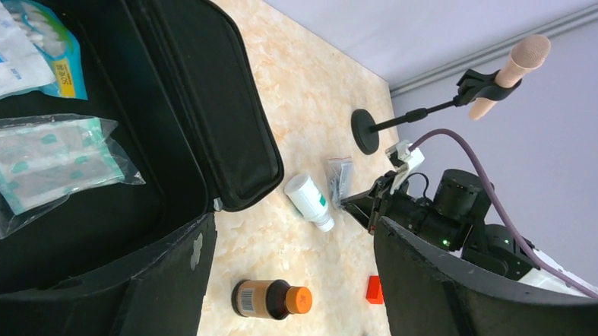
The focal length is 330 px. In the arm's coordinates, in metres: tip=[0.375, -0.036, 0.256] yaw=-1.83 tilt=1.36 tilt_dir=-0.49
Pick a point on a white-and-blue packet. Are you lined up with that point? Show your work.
White-and-blue packet: at (6, 49)
Spot straight below the gripper: (100, 270)
Error right in the picture ≈ -0.114 m
Error up in the picture ≈ 0.141 m
Picture right, in the arm's axes = (cos(yaw), sin(yaw)) = (cos(-1.83), sin(-1.83)) = (-0.256, -0.967)
Picture up, in the arm's axes = (-sin(yaw), cos(yaw)) = (0.967, -0.256)
Move = error right · picture right + error up · picture up = -0.114 · (-0.256, -0.967) + 0.141 · (0.967, -0.256) = (0.166, 0.074) m
Target = tip + move = (0.375, -0.036) + (0.166, 0.074) = (0.541, 0.038) m
Distance to move = √(0.166² + 0.074²) = 0.182 m
Lined up (within 0.02 m)? 0.182 ≥ 0.02, so no
